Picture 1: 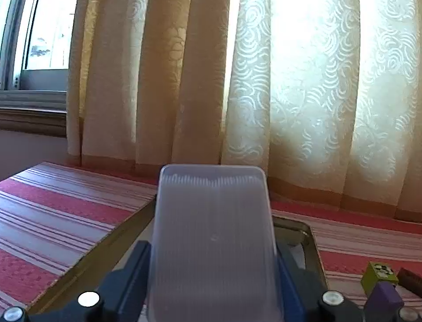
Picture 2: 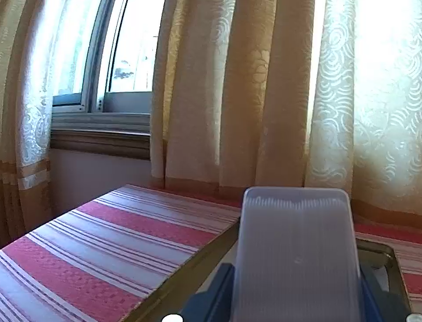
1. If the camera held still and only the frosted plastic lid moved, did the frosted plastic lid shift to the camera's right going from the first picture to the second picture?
Yes.
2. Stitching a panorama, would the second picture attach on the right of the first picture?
No.
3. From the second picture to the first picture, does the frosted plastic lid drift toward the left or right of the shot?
Left.
